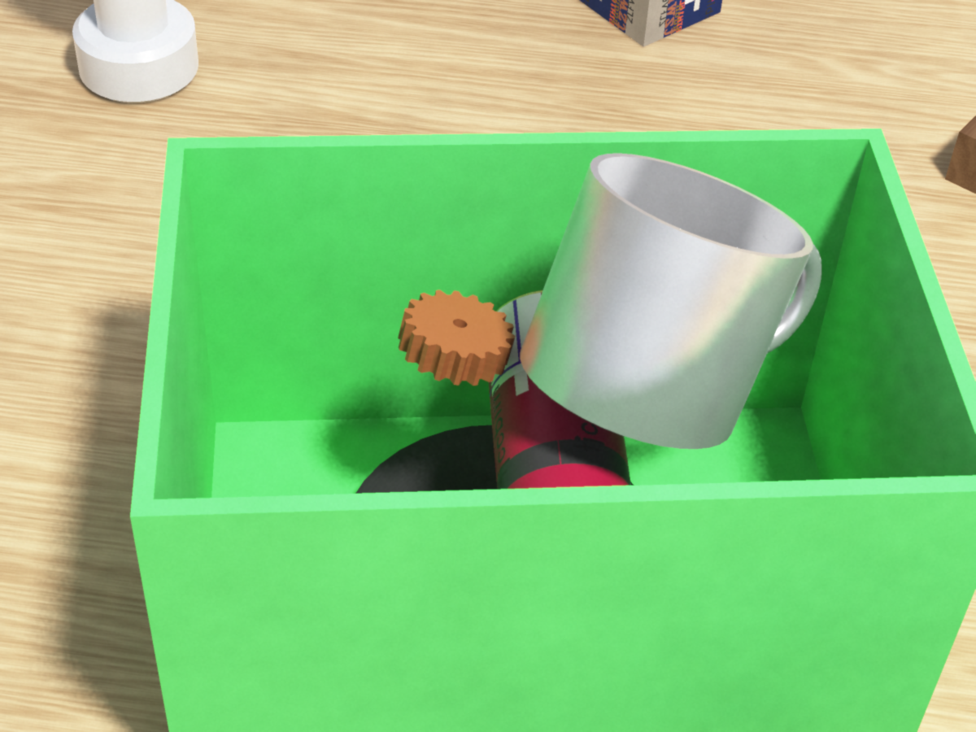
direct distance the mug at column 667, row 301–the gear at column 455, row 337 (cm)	11
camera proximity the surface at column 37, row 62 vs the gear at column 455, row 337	gear at column 455, row 337
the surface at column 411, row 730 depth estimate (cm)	66
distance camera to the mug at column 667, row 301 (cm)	60
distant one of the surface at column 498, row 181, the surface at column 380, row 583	surface at column 498, row 181
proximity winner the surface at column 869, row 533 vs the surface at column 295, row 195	surface at column 869, row 533
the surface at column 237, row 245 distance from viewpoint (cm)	73
